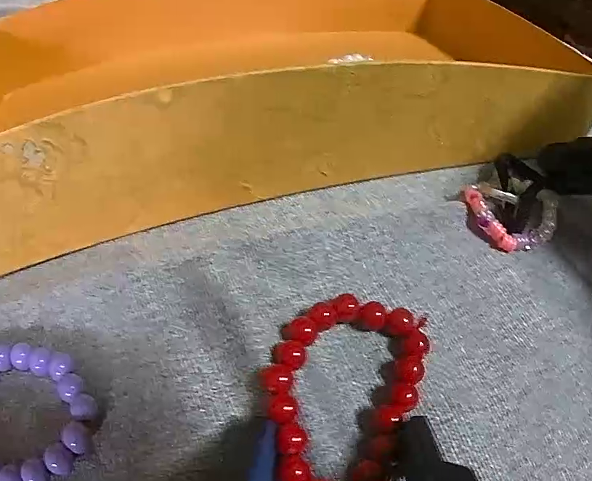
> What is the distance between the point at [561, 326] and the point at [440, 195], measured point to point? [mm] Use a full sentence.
A straight line from the point at [561, 326] to the point at [440, 195] would be 82 mm long.
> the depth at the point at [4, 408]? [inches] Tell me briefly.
The point at [4, 408] sits 4.8 in from the camera.
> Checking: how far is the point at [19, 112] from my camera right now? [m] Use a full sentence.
From the viewpoint of this photo, the point at [19, 112] is 0.251 m away.
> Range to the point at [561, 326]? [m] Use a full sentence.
Seen from the camera, the point at [561, 326] lies at a depth of 0.154 m.
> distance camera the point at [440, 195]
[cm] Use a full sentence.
The camera sees the point at [440, 195] at a depth of 20.2 cm.
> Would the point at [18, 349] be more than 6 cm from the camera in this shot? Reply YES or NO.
YES
